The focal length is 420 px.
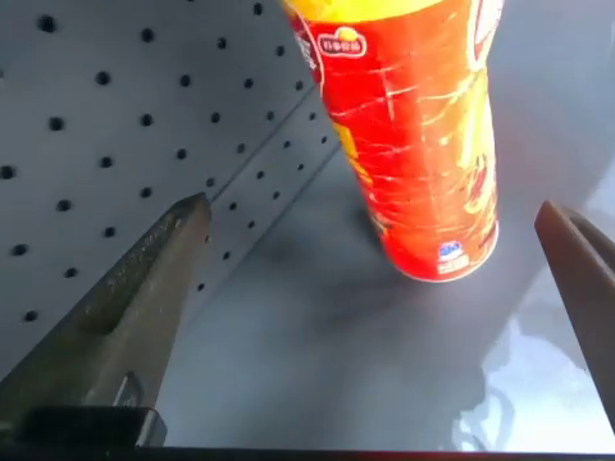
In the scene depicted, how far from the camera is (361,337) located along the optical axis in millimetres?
227

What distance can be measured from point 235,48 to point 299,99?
0.053 m

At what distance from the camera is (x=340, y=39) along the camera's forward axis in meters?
0.102

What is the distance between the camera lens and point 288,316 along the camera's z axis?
24.7cm

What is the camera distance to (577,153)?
23.6cm

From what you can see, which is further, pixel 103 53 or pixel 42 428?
pixel 103 53

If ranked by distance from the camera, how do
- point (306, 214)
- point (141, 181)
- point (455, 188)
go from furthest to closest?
point (306, 214) → point (141, 181) → point (455, 188)

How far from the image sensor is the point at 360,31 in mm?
98

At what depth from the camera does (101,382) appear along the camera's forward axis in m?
0.072

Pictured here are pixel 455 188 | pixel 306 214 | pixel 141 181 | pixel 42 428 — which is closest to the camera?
pixel 42 428

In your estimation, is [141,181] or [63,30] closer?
[63,30]

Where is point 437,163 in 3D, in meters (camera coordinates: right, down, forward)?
(0.044, -0.022, 0.138)

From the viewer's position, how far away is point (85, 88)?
0.169 m

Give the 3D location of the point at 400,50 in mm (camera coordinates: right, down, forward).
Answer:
(23, -44, 101)

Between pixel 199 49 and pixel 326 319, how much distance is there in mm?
151

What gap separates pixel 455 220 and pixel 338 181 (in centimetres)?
12.4

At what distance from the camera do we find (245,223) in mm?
264

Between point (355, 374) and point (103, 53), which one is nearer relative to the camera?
point (103, 53)

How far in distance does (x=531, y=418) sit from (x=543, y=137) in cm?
16.3

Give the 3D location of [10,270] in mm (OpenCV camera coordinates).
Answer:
(-125, 17, 186)

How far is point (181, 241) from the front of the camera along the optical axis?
0.351 ft

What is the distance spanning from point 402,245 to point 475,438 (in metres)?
0.096

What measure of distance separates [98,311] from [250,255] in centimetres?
19.2
